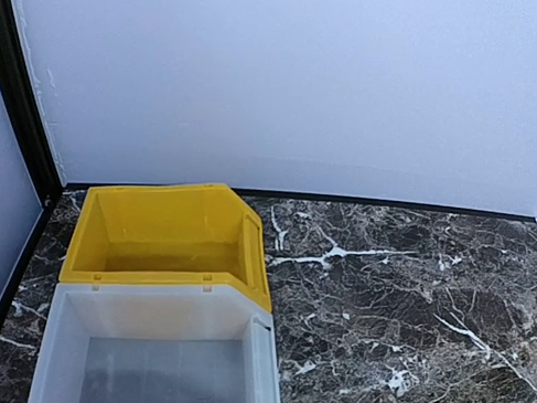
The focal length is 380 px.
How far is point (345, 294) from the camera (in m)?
0.378
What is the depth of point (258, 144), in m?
0.460
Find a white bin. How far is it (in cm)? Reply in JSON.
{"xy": [153, 363], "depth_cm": 32.8}
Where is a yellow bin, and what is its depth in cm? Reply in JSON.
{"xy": [139, 234], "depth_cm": 41.0}
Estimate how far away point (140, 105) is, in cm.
43.0
